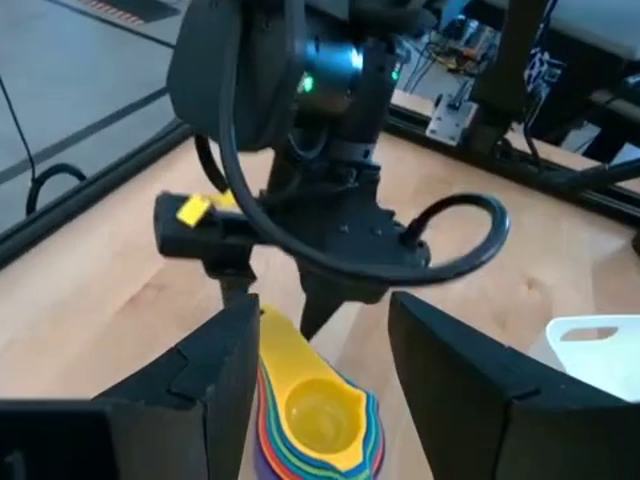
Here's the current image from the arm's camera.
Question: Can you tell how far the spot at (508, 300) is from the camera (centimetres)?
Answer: 47.9 cm

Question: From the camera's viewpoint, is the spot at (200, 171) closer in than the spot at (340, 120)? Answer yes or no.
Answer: No

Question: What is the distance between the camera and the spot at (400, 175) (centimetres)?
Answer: 61.7 cm

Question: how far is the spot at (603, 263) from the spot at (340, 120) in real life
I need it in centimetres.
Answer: 49.4 cm

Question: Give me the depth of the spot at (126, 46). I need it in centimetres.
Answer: 260.1 cm

